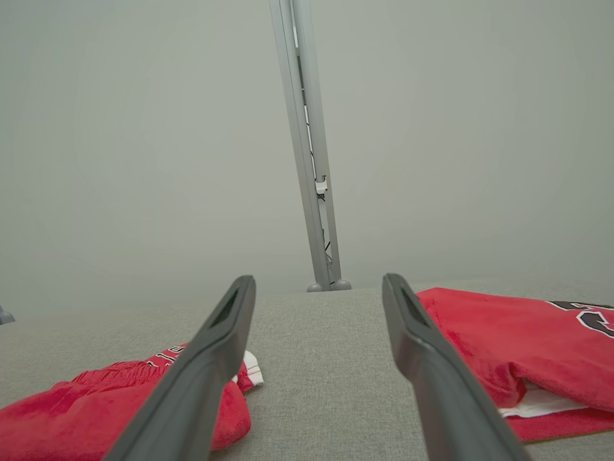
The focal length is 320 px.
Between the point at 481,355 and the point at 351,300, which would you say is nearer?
the point at 481,355

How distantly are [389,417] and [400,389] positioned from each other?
3.1 centimetres

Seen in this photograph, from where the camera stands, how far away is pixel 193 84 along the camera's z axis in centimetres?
70.1

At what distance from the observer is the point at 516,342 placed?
249 mm

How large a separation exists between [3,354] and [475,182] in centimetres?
89.1

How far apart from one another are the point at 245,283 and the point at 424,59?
0.688m

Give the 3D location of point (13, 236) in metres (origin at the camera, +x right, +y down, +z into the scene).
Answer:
(-0.798, 0.016, 0.855)

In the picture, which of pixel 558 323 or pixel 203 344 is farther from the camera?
pixel 558 323

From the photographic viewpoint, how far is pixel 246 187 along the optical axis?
0.748m

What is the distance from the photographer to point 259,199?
753mm

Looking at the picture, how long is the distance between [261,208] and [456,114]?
464 mm

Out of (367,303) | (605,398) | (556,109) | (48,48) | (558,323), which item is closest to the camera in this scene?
(605,398)

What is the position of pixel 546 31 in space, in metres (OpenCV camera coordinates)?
(0.449, -0.373, 0.591)

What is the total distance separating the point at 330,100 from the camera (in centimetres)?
68.3

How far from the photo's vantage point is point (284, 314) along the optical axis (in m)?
0.430

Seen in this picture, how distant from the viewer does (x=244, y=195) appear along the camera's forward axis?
75.4 centimetres

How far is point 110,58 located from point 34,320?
55.4 centimetres

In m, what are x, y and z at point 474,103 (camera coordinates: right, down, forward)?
(0.339, -0.256, 0.644)

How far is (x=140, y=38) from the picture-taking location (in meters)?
0.686

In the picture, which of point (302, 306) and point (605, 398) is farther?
point (302, 306)

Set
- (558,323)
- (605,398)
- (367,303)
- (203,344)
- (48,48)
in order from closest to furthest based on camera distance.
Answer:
(203,344) < (605,398) < (558,323) < (367,303) < (48,48)

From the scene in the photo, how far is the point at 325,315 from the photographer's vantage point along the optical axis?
0.409m

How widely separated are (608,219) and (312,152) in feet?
2.197
